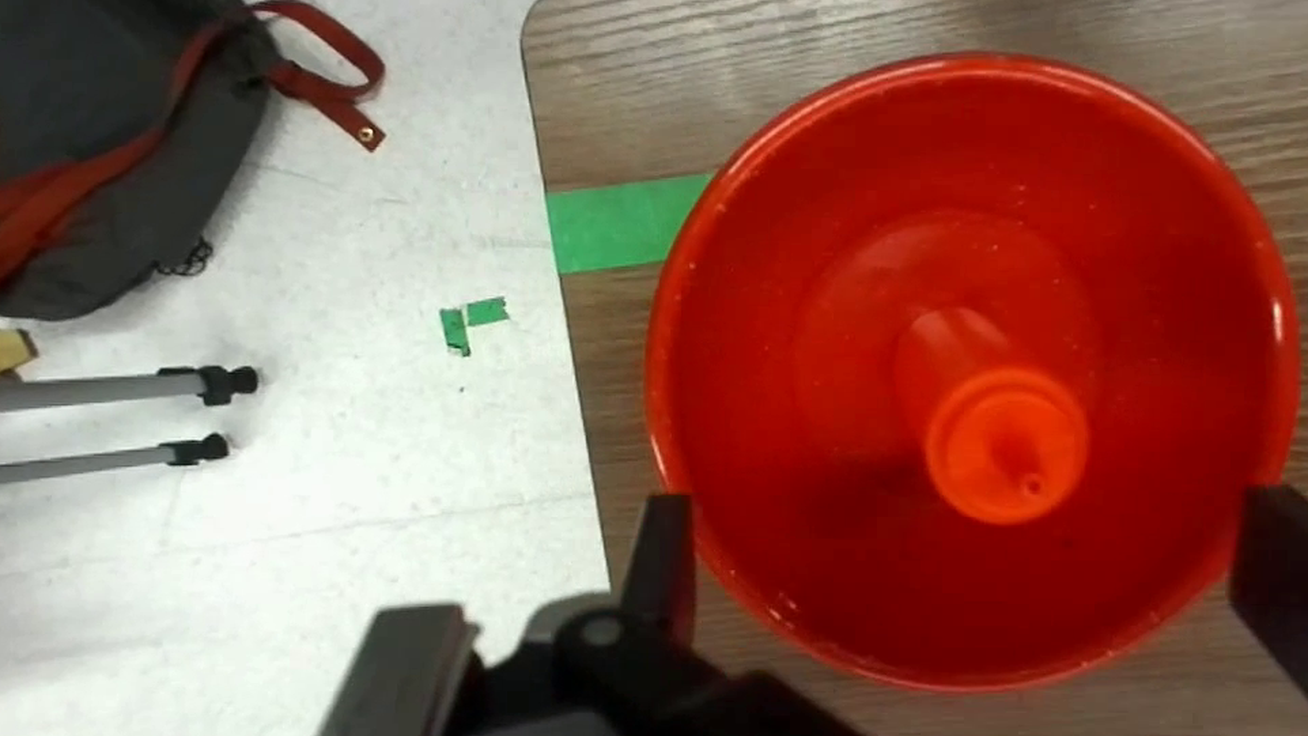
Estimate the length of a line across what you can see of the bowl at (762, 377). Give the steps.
Real span ≈ 15.7 cm
Opposite edges: (810, 650), (1130, 92)
Span in pixels = √((1130 - 810)² + (650 - 92)²) = 643 px
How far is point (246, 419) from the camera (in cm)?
104.1
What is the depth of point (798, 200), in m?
0.269
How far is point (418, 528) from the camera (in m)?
1.059
